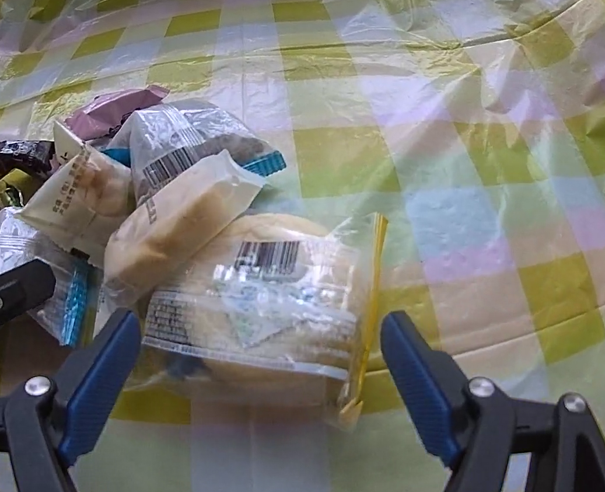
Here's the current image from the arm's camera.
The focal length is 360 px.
### Please report the distance between the lens and the checked tablecloth @ 519,147.
21.4 cm

### How far into the scene is the point at 179,86, counting from the camera?
24.6 cm

### I wonder if the point at 173,393 is further away from the camera than the point at 382,24. Answer yes or no.
no

### Which is nearer to the camera, would you say: the point at 507,181 or the point at 437,401?
the point at 437,401

### For this image, determine the depth of the point at 344,439.
13.3 cm

